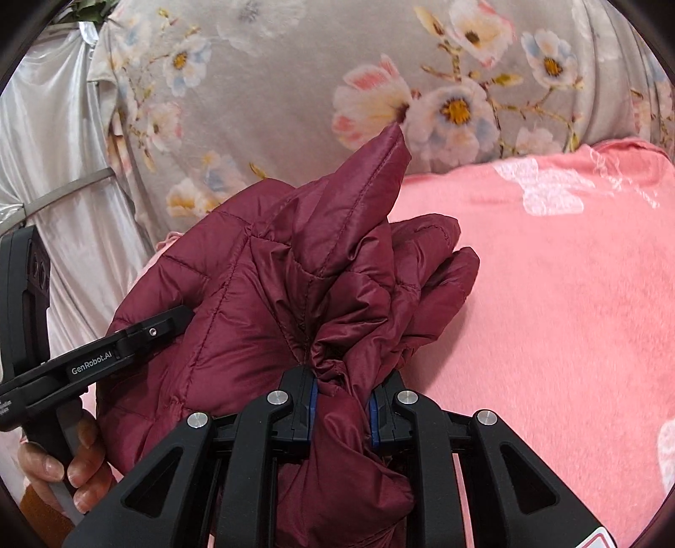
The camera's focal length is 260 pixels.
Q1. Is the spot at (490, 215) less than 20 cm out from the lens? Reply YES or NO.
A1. NO.

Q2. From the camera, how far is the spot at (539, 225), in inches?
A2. 10.5 in.

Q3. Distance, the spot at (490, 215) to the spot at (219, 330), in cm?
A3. 38.1 cm.

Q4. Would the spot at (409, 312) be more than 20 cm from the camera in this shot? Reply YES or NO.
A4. NO.

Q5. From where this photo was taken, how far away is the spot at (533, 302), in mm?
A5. 184 mm.

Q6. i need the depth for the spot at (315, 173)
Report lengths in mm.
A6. 578 mm.

